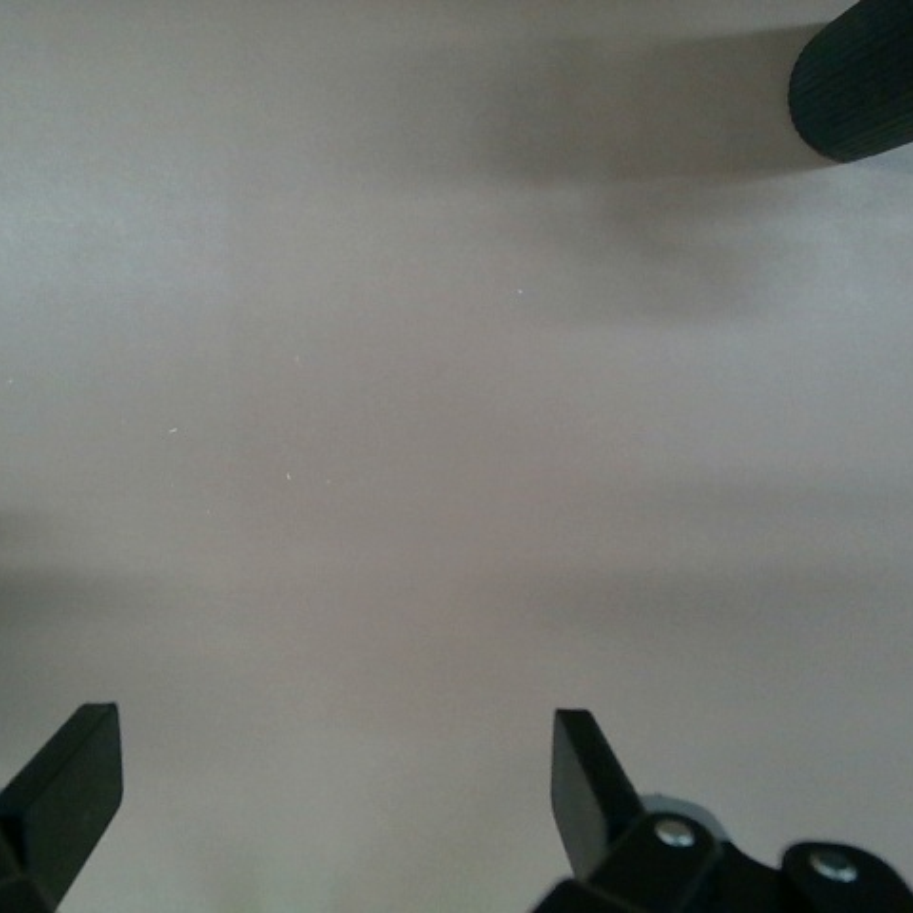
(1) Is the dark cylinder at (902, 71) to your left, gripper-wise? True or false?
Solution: false
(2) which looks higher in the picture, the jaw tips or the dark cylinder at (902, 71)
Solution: the dark cylinder at (902, 71)
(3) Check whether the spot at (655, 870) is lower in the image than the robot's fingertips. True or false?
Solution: true
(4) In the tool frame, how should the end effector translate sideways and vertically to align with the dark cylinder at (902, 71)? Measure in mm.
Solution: 284 millimeters right, 239 millimeters up
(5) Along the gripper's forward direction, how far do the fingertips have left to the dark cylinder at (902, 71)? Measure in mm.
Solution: 251 millimeters
